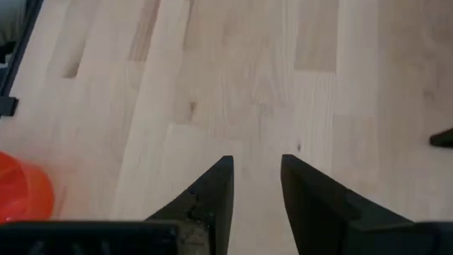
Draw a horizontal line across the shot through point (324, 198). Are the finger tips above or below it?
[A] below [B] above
[B]
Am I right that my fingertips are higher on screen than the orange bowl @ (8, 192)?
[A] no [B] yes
[B]
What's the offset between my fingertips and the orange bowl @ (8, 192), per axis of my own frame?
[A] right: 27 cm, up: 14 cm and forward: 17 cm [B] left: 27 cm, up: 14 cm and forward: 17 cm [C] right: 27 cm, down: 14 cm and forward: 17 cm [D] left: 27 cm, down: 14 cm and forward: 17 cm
[D]
